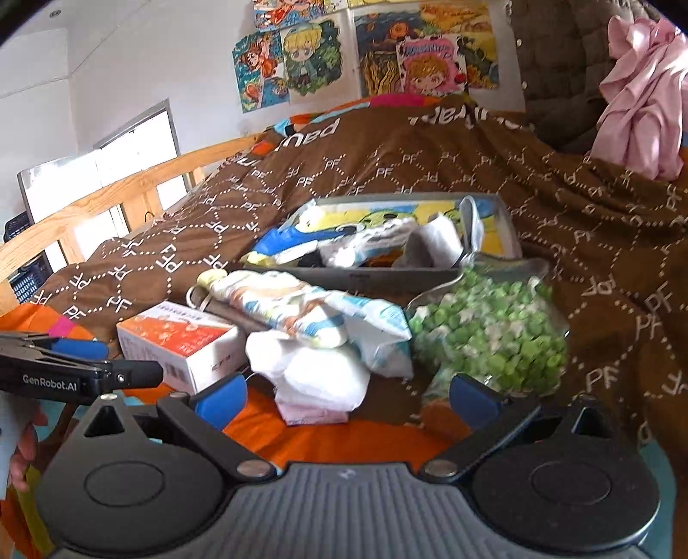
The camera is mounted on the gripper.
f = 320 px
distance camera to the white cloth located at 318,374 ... 22.9 cm.
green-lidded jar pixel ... Not visible.
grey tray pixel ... 370,274
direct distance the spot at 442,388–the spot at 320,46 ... 132.1 cm.
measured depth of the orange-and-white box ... 25.0 cm.
